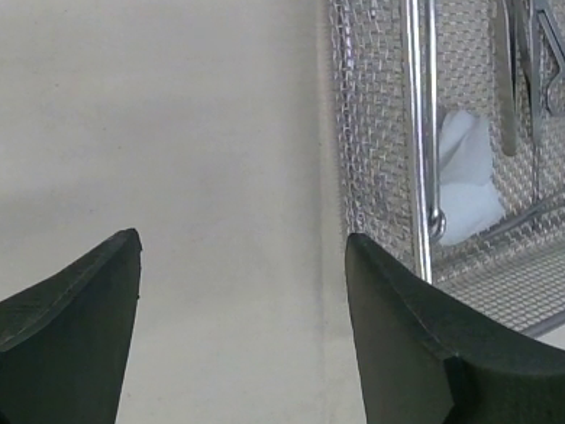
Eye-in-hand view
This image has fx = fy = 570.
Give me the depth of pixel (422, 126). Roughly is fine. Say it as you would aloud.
Twenty-three centimetres.

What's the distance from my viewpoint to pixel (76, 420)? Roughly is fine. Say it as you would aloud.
Ten centimetres.

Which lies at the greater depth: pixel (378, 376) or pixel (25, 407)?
Pixel (378, 376).

